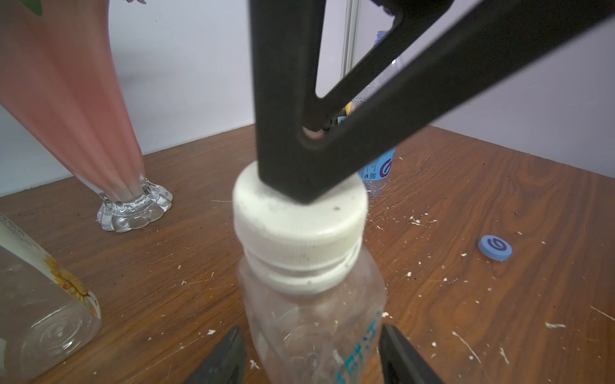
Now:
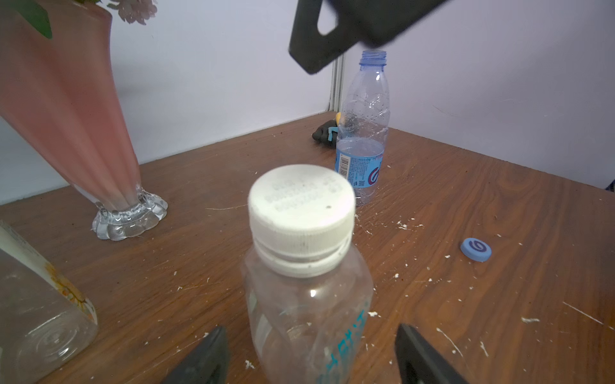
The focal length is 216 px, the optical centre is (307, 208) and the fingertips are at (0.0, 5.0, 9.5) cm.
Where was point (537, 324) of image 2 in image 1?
[562, 330]
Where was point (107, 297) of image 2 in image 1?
[111, 290]
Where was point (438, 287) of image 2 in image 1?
[454, 288]
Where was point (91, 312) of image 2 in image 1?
[94, 305]
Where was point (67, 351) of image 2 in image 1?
[70, 345]
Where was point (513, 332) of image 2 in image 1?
[536, 338]
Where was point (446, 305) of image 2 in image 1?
[462, 306]
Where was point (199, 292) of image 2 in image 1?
[203, 287]
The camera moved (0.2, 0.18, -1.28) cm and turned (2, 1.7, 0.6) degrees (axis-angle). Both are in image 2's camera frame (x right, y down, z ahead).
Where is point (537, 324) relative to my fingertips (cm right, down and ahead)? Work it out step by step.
Same point in image 1: (562, 330)
Lens distortion: small
Corrected for the turn = (562, 330) rotated by (-2, -1.7, -0.6) degrees = (553, 333)
Shift in x = 553 - 537 = 16 px
Pixels from centre = 553 - 307 = 246 px
Depth = (focal length * move right - pixels from centre * move ahead) / shift = (216 * 0.2 - 246 * (-1.28)) / 16 = (43.2 - (-314.88)) / 16 = 358.08 / 16 = 22.4 cm
Right of the camera: about 24.1 cm
Down from the camera: about 11.2 cm
Offset = (right, down, depth) - fingertips = (24.1, 11.2, 22.4) - (0.0, 5.0, 9.5) = (24.1, 6.2, 12.9) cm
Is that point where the fingertips would close? no
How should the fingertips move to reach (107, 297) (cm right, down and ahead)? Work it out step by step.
Same point in image 1: (111, 290)
Lens distortion: small
Corrected for the turn = (111, 290) rotated by (-2, -1.7, -0.6) degrees = (97, 303)
Shift in x = 97 - 107 = -10 px
Pixels from centre = 97 - 307 = -210 px
Depth = (focal length * move right - pixels from centre * move ahead) / shift = (216 * 0.2 - (-210) * (-1.28)) / (-10) = (43.2 - 268.8) / (-10) = -225.6 / (-10) = 22.6 cm
Right of the camera: about -21.1 cm
Down from the camera: about 8.6 cm
Offset = (right, down, depth) - fingertips = (-21.1, 8.6, 22.6) - (0.0, 5.0, 9.5) = (-21.1, 3.6, 13.1) cm
Is that point where the fingertips would close? no
